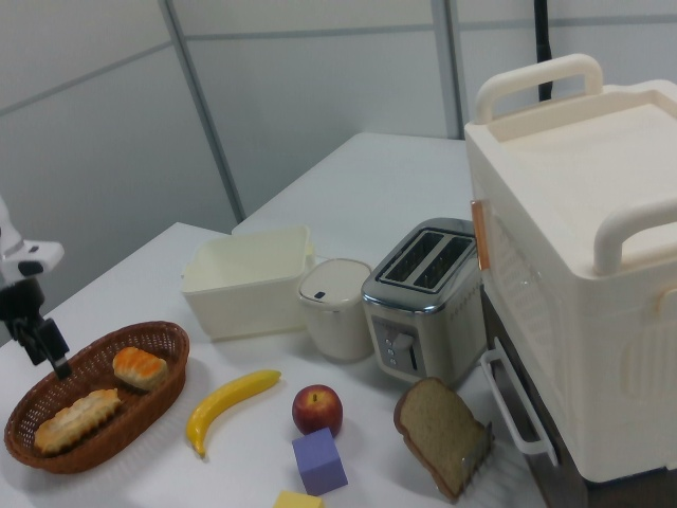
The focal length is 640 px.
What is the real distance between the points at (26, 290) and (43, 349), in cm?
9.4
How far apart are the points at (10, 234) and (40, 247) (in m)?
0.046
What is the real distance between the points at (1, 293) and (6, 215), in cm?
11.5
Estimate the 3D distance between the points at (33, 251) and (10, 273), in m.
0.045
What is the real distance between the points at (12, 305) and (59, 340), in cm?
8.4
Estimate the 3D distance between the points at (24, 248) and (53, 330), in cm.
12.8
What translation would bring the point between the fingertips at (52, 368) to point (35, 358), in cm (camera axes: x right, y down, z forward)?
-3.7, -1.4, 2.1
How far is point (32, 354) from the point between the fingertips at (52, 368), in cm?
4.8
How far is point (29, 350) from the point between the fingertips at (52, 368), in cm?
5.2
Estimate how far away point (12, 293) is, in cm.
93.6
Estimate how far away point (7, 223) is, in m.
0.926
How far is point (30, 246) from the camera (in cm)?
95.3
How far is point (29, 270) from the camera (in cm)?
92.4
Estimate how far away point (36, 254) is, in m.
0.930
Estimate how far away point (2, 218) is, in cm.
91.2
